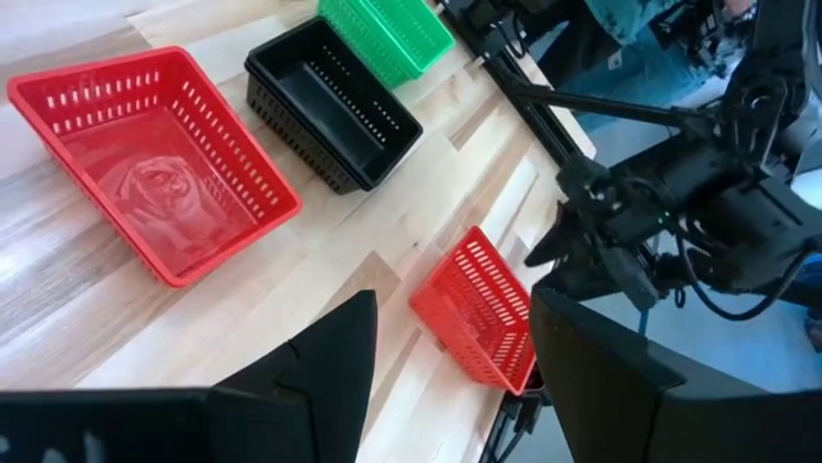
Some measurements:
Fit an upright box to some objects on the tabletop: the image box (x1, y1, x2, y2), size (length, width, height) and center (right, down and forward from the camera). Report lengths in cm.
1. black plastic basket: [245, 18, 423, 194]; [16.1, 12.2, 6.4]; [-8.3, -11.8, 42.8] cm

